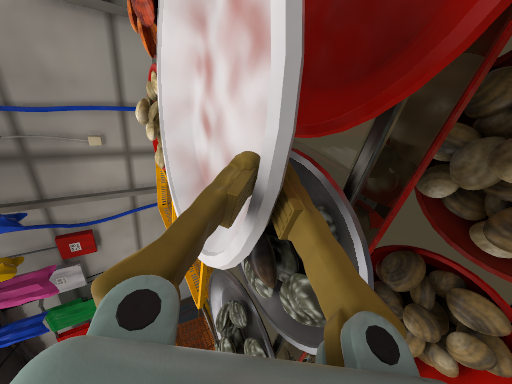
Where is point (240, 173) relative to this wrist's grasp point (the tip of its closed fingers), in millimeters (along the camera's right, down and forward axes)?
(-11, 1, -25)

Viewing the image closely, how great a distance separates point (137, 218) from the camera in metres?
2.17

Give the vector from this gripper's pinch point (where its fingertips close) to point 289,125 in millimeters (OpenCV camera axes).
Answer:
(10, -16, -49)

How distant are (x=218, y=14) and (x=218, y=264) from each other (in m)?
0.22

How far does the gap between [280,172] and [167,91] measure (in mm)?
281

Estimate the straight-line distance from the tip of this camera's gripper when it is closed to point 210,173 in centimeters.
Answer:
14.6

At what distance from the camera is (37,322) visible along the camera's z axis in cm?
167.6

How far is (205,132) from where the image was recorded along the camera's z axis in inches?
10.56

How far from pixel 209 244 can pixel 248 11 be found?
19.3 cm

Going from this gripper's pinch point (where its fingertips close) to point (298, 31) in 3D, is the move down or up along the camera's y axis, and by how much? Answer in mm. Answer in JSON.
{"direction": "up", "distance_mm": 47}

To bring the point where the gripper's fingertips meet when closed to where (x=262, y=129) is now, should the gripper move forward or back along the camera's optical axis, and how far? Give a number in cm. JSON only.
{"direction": "forward", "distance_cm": 2.6}

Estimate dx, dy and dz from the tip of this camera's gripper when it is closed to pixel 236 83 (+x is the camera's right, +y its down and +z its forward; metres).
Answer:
(-0.020, -0.083, 0.053)

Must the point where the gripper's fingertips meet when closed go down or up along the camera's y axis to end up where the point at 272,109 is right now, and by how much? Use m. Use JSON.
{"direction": "up", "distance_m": 0.023}

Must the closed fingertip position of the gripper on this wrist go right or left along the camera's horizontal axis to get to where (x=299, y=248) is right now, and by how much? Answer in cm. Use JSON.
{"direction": "right", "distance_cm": 1.7}

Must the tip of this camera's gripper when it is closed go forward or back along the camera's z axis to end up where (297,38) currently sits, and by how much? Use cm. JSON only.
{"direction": "back", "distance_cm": 5.7}

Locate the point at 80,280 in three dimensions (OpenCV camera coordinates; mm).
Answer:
(-1714, 865, 2129)

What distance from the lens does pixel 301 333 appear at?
0.34 metres

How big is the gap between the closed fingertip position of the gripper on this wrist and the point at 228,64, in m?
0.12

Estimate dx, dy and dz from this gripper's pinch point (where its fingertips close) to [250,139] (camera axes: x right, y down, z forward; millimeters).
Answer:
(-7, -32, 43)

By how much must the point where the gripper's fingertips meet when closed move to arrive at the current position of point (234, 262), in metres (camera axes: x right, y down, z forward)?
(-0.017, 0.058, 0.010)
